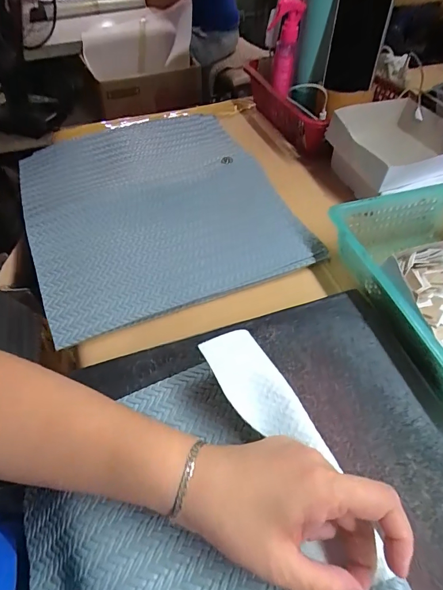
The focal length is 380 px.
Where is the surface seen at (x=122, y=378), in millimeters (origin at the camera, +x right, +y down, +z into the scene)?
(-87, 73, 329)

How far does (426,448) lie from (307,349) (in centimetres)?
11.7

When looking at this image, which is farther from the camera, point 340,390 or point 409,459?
point 340,390

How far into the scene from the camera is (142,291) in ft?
1.314

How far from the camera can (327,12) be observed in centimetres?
56.1

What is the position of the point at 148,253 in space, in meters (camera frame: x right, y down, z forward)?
(-0.085, -0.048, 0.437)

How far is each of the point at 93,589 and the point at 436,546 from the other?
0.222 metres

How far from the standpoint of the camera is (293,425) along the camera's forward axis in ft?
0.929

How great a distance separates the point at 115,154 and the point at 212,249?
25.3 cm

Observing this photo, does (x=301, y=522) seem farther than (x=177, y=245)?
No

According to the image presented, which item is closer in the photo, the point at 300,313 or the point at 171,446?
the point at 171,446

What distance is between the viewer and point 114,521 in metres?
0.255

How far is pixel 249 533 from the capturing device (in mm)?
211

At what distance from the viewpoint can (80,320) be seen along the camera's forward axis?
37.8cm

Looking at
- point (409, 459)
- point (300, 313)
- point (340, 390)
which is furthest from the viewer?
point (300, 313)

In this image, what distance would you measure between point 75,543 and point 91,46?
1.435m

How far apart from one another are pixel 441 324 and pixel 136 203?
370mm

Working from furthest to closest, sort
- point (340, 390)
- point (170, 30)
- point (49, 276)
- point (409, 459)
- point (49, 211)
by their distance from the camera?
point (170, 30) → point (49, 211) → point (49, 276) → point (340, 390) → point (409, 459)

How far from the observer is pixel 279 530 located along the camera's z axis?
209mm

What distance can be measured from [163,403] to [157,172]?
33.6 cm

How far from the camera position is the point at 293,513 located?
20.9 cm

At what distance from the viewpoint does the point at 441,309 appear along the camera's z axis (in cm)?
34.1

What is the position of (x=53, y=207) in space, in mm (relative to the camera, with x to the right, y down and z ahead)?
(-216, -113, 483)
